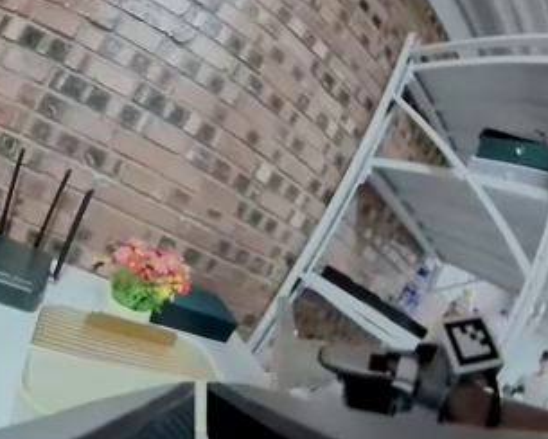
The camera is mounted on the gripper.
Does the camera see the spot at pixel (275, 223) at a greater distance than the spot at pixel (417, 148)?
No.
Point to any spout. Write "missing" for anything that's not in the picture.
missing
